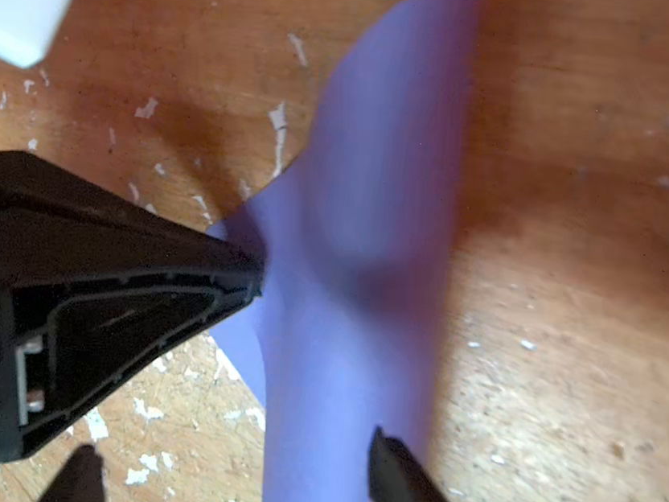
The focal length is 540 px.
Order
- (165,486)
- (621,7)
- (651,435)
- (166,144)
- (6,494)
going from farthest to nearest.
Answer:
(6,494) > (165,486) > (166,144) > (651,435) > (621,7)

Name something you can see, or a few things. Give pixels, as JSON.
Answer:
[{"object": "paper", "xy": [368, 208]}]

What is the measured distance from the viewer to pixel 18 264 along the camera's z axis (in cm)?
11.2

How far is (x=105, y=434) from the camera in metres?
0.22

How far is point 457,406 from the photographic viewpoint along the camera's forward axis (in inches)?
6.35

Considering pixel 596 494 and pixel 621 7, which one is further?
pixel 596 494

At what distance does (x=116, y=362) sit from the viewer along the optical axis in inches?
5.97

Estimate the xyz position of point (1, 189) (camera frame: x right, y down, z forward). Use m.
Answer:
(-0.083, -0.014, 0.122)

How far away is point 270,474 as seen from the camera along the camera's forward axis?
172 millimetres

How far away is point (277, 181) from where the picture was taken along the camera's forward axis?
16.5cm

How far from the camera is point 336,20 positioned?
14.7cm

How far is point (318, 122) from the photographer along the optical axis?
0.15 meters

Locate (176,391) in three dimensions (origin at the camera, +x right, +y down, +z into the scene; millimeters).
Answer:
(-59, 47, 200)

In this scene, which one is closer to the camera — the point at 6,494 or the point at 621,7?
the point at 621,7

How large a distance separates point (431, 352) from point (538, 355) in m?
0.03

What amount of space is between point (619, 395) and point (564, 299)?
23 mm

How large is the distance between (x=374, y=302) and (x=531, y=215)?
43mm

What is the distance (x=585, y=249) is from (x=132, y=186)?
141 mm
